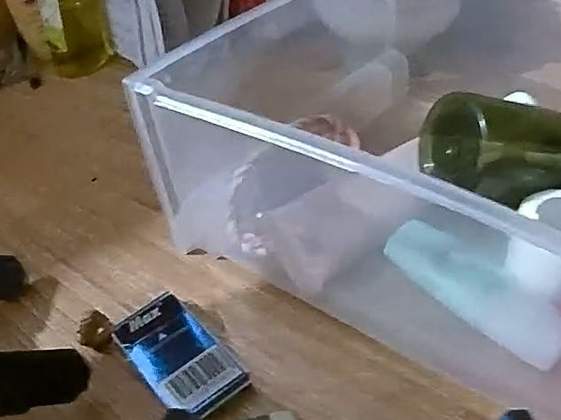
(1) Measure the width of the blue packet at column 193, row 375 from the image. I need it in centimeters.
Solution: approx. 2.6 cm
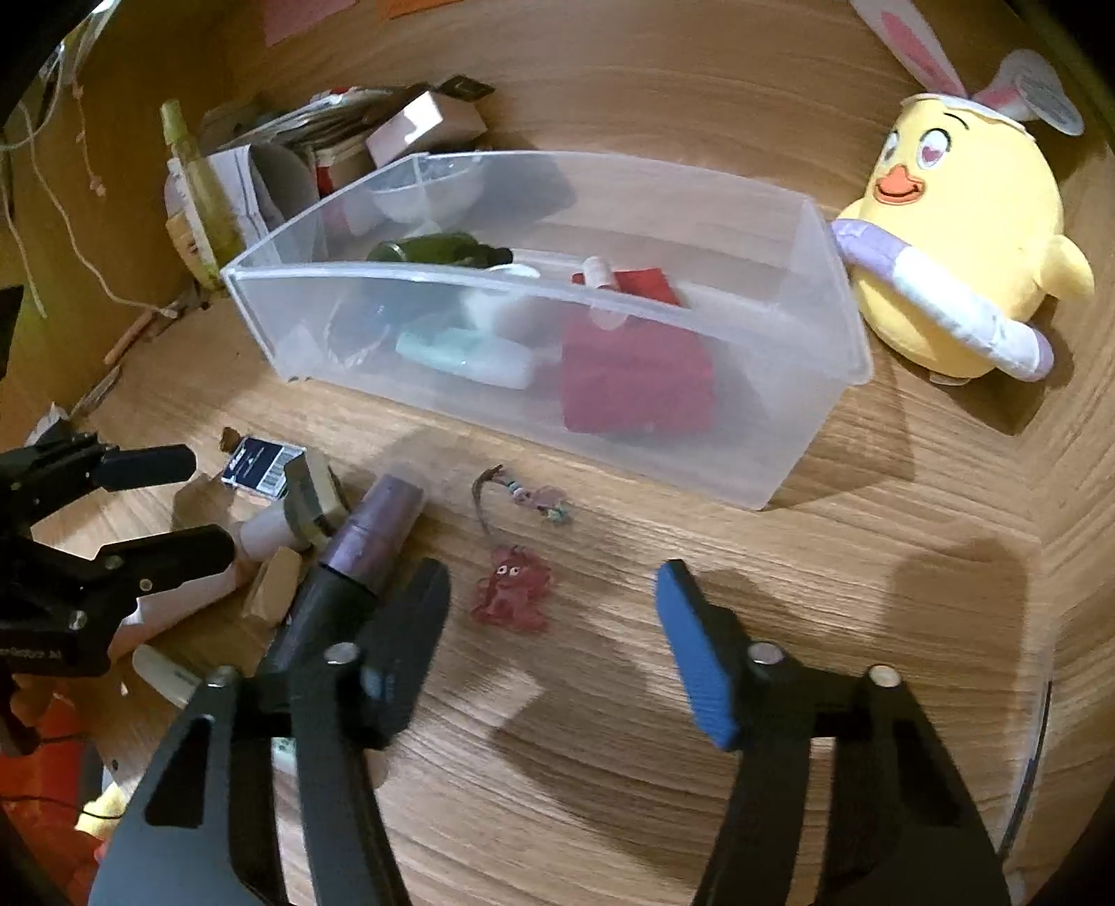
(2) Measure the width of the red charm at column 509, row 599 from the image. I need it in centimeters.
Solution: approx. 2.3 cm
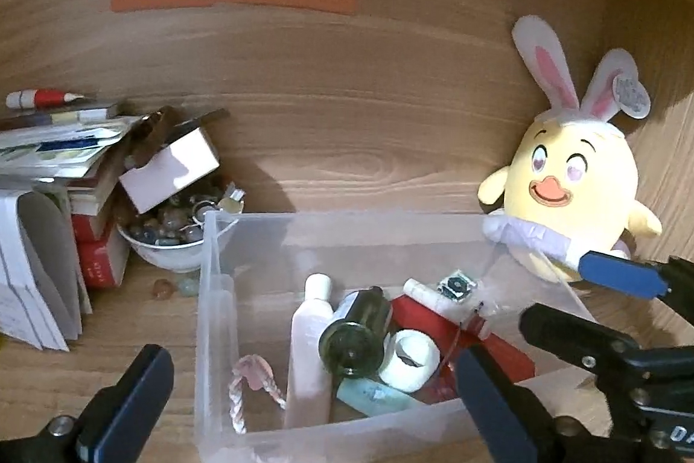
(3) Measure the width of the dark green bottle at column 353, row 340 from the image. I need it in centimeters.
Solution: approx. 3.6 cm
